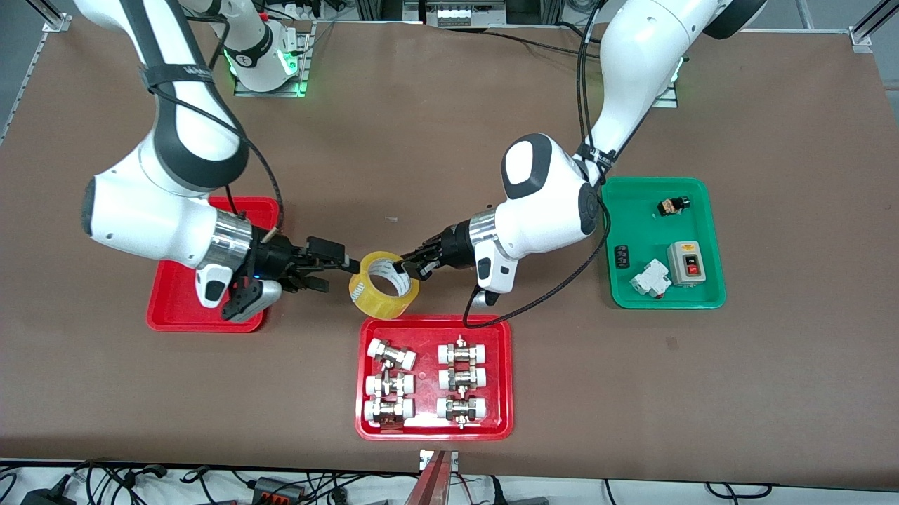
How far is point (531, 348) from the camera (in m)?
1.046
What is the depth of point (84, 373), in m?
1.027
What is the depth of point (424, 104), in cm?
124.7
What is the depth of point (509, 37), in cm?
131.5
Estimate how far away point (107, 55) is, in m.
1.306
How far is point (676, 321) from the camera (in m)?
1.062
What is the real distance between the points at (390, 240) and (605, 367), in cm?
58.5
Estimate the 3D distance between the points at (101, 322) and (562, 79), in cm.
131.6
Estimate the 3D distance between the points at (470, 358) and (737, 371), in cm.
60.2
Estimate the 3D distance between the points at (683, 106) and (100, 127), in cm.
158.6
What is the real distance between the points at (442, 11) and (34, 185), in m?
1.750
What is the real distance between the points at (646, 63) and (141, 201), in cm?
65.8
